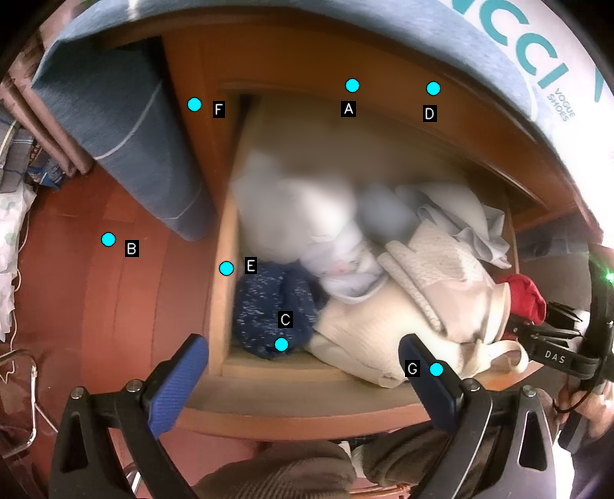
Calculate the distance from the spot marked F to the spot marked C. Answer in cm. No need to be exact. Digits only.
19

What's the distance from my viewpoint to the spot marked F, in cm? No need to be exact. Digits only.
12

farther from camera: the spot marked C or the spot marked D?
spot marked C

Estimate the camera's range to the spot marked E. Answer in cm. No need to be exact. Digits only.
17

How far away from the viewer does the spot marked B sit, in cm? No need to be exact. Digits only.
43

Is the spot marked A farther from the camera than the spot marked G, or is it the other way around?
spot marked A

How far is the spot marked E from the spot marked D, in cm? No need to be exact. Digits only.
19

